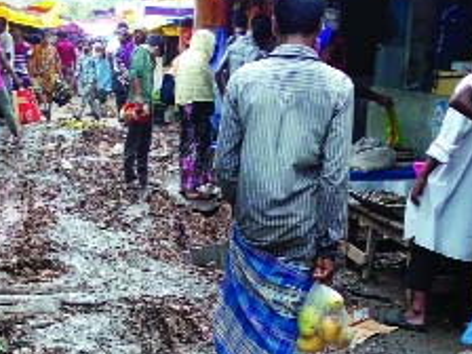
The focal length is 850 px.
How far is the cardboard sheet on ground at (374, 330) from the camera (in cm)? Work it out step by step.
Opposite edges: (350, 344), (397, 327)
Physical size: about 33.8 cm
Size in the image = sqrt((397 - 350)^2 + (344 - 327)^2) = 50 px
Distance from the camera = focal length * physical size / size in the image = 850 * 33.8 / 50 = 574.6 cm
